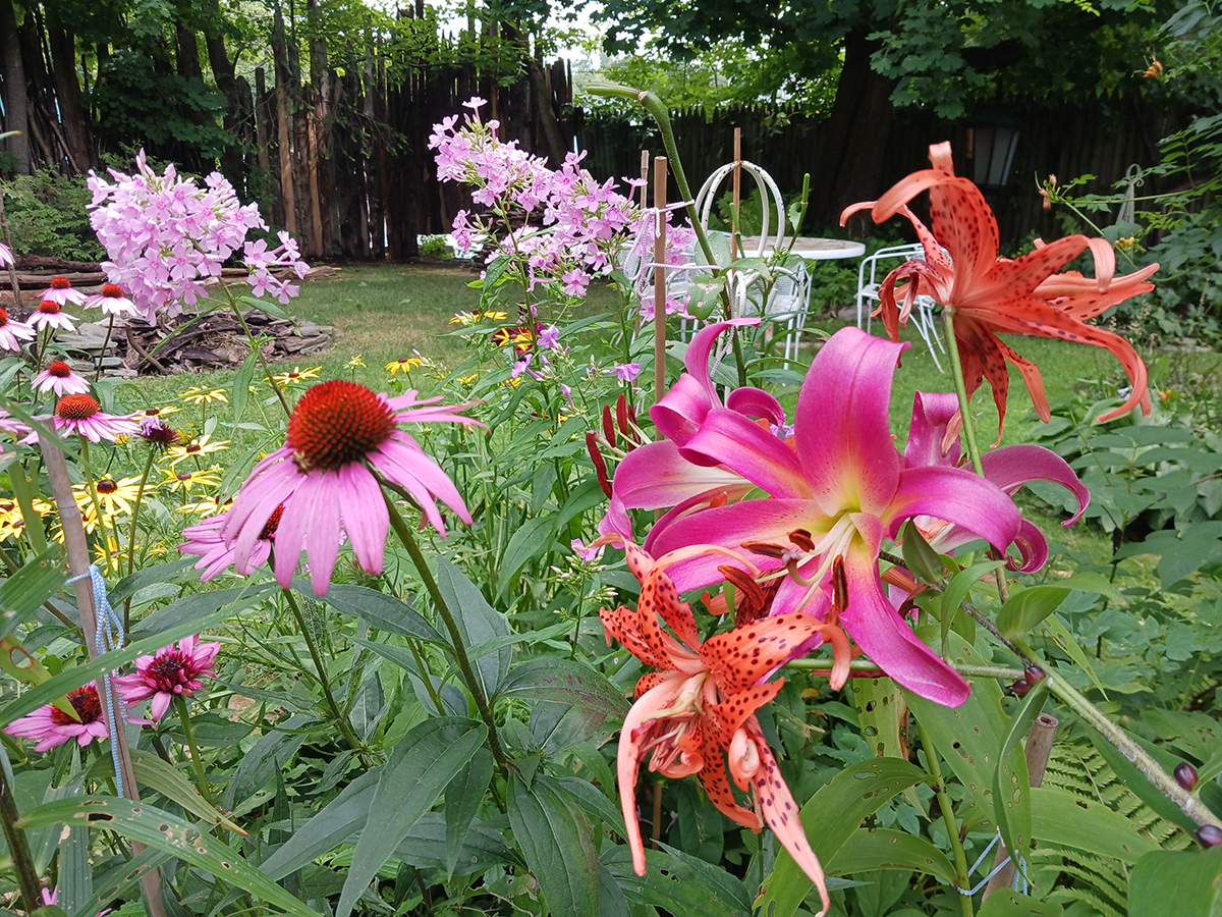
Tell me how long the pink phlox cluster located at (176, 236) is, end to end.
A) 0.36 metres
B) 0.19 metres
B)
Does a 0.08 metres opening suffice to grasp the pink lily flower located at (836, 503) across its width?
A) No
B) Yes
A)
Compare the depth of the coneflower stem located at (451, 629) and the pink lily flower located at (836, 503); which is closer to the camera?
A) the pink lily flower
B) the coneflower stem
A)
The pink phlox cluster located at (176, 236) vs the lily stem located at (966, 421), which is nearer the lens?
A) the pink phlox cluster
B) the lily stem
B)
